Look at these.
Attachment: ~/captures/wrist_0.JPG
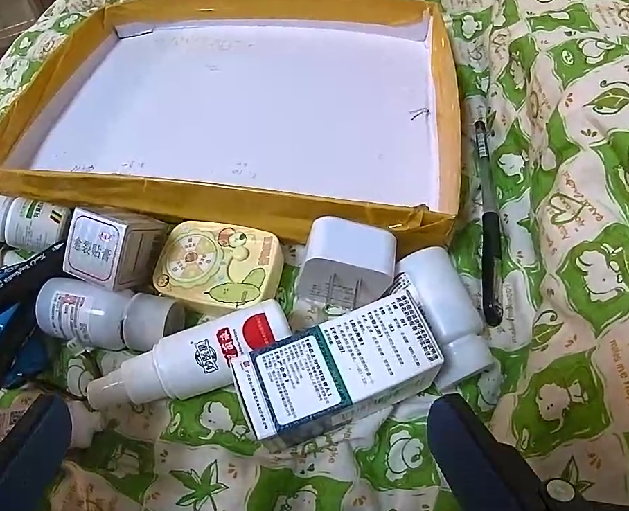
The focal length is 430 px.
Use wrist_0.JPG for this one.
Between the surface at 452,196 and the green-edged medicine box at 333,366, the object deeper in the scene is the surface at 452,196.
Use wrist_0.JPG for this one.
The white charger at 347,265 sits eighteen centimetres from the camera.
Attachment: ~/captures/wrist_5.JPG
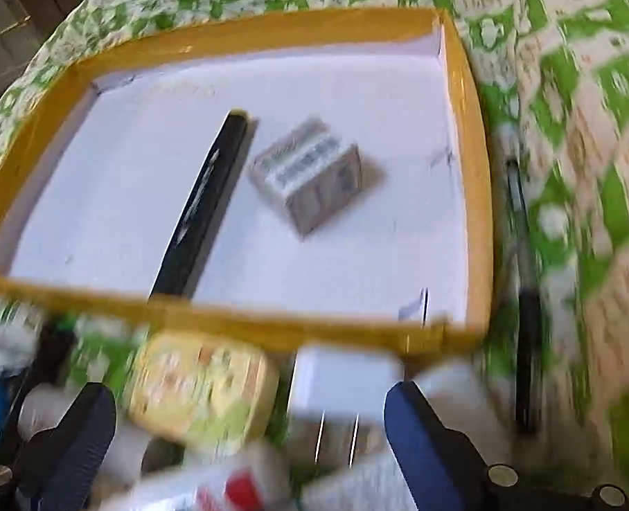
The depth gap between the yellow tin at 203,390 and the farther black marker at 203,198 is six centimetres.
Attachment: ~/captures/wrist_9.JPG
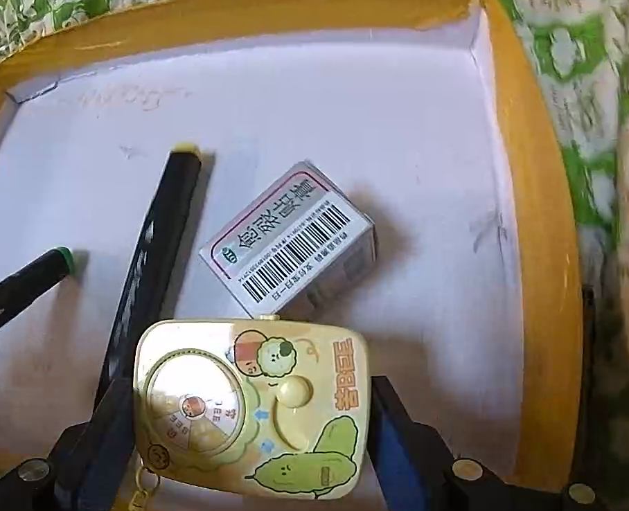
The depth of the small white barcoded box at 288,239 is thirteen centimetres.
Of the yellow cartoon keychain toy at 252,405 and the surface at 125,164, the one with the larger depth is the surface at 125,164.
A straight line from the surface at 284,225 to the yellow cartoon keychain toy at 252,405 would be six centimetres long.
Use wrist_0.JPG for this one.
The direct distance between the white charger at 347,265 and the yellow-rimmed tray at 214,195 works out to eight centimetres.
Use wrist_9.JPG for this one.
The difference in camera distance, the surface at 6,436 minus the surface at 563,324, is four centimetres.
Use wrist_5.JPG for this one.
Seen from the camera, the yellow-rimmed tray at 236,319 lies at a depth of sixteen centimetres.
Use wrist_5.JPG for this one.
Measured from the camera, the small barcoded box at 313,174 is nineteen centimetres away.
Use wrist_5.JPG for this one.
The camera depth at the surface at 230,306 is twenty-one centimetres.
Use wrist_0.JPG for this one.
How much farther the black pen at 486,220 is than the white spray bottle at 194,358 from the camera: six centimetres.
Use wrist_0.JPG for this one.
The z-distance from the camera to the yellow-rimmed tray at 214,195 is twenty-one centimetres.
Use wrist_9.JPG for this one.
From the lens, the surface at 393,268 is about sixteen centimetres away.
